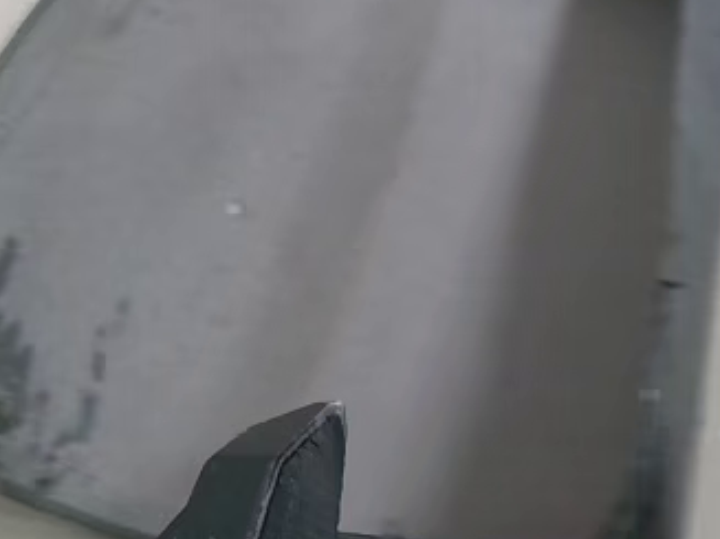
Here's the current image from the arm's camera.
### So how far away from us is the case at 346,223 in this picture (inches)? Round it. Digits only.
6

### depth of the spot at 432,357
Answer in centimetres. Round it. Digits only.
14

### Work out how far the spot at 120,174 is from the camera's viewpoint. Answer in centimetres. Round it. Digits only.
15

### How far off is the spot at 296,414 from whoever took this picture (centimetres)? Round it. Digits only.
11

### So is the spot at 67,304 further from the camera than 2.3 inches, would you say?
yes

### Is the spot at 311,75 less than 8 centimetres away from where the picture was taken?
no

